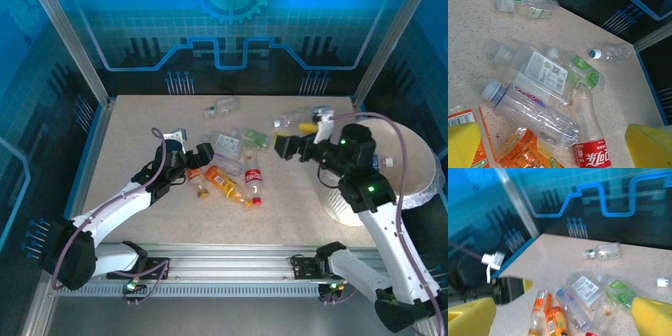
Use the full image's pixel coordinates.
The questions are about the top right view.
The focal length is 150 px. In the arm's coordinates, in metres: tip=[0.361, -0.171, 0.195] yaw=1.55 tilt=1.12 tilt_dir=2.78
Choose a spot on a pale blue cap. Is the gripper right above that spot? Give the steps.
Pale blue cap: pixel (491, 90)
Where the gripper would land: (493, 147)
Gap right in the image ≈ -0.019 m
Gap up in the image ≈ 0.078 m
Image right, in the arm's axes = (cos(yaw), sin(yaw)) = (cos(1.55), sin(1.55)) = (0.021, 1.000)
Image up, in the arm's axes = (-sin(yaw), cos(yaw)) = (-1.000, 0.021)
Move = gap right × image right + gap up × image up = -0.019 × (0.021, 1.000) + 0.078 × (-1.000, 0.021) = (-0.078, -0.017) m
Goal = tip + move = (0.361, -0.171) + (-0.078, -0.017) = (0.283, -0.188) m
Distance to move = √((-0.078)² + (-0.017)²) = 0.080 m
Lined up (within 0.02 m)? 0.080 ≥ 0.02, so no
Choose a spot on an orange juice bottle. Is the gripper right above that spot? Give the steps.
Orange juice bottle: pixel (525, 154)
Where the gripper would land: (493, 147)
Gap right in the image ≈ 0.039 m
Gap up in the image ≈ -0.007 m
Image right, in the arm's axes = (cos(yaw), sin(yaw)) = (cos(1.55), sin(1.55)) = (0.021, 1.000)
Image up, in the arm's axes = (-sin(yaw), cos(yaw)) = (-1.000, 0.021)
Move = gap right × image right + gap up × image up = 0.039 × (0.021, 1.000) + (-0.007) × (-1.000, 0.021) = (0.008, 0.039) m
Goal = tip + move = (0.361, -0.171) + (0.008, 0.039) = (0.369, -0.132) m
Distance to move = √(0.008² + 0.039²) = 0.040 m
Lined up (within 0.02 m)? 0.040 ≥ 0.02, so no
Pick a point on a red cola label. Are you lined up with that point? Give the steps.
Red cola label: pixel (588, 149)
Where the gripper would land: (493, 147)
Gap right in the image ≈ 0.168 m
Gap up in the image ≈ 0.007 m
Image right, in the arm's axes = (cos(yaw), sin(yaw)) = (cos(1.55), sin(1.55)) = (0.021, 1.000)
Image up, in the arm's axes = (-sin(yaw), cos(yaw)) = (-1.000, 0.021)
Move = gap right × image right + gap up × image up = 0.168 × (0.021, 1.000) + 0.007 × (-1.000, 0.021) = (-0.003, 0.168) m
Goal = tip + move = (0.361, -0.171) + (-0.003, 0.168) = (0.358, -0.003) m
Distance to move = √((-0.003)² + 0.168²) = 0.168 m
Lined up (within 0.02 m)? 0.168 ≥ 0.02, so no
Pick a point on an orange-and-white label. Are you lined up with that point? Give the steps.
Orange-and-white label: pixel (457, 120)
Where the gripper would land: (493, 147)
Gap right in the image ≈ -0.050 m
Gap up in the image ≈ 0.023 m
Image right, in the arm's axes = (cos(yaw), sin(yaw)) = (cos(1.55), sin(1.55)) = (0.021, 1.000)
Image up, in the arm's axes = (-sin(yaw), cos(yaw)) = (-1.000, 0.021)
Move = gap right × image right + gap up × image up = -0.050 × (0.021, 1.000) + 0.023 × (-1.000, 0.021) = (-0.024, -0.050) m
Goal = tip + move = (0.361, -0.171) + (-0.024, -0.050) = (0.337, -0.221) m
Distance to move = √((-0.024)² + (-0.050)²) = 0.055 m
Lined up (within 0.02 m)? 0.055 ≥ 0.02, so no
